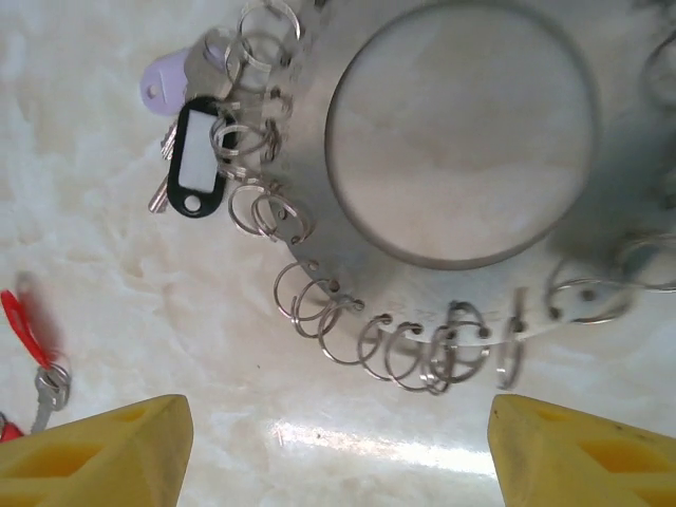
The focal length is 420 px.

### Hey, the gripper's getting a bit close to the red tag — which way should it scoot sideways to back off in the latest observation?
right

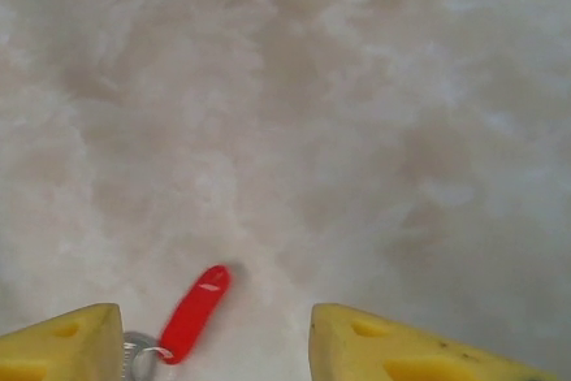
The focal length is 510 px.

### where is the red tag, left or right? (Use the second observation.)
left

